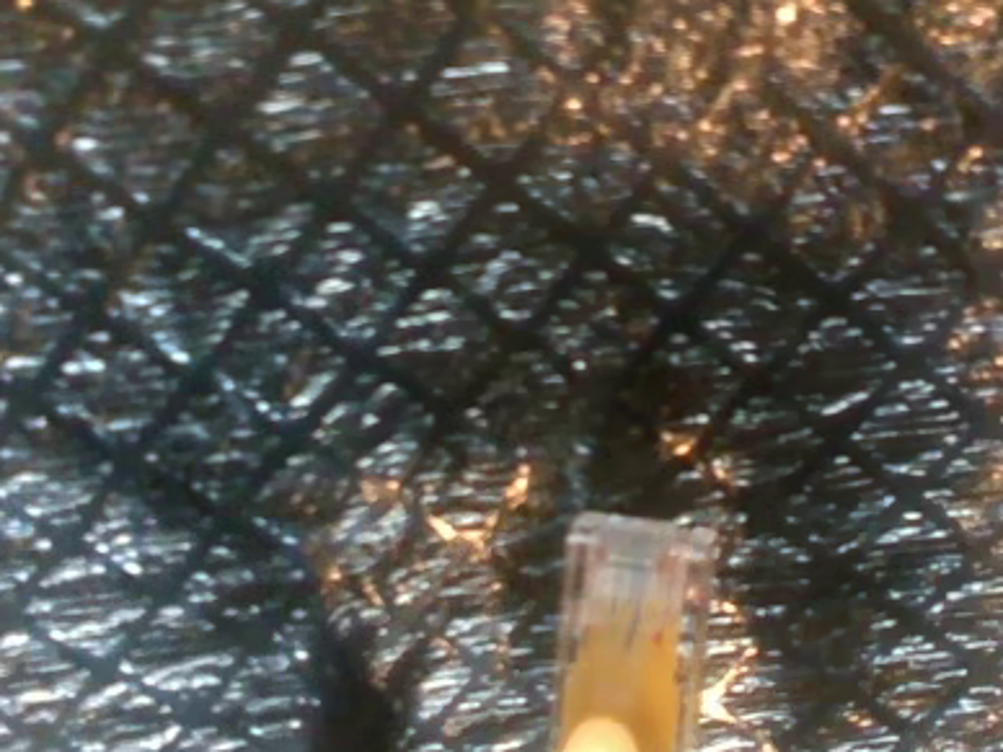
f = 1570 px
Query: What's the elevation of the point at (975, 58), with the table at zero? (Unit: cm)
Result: Its height is 0.0 centimetres.
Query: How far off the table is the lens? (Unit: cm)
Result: The camera is at 11.8 centimetres.
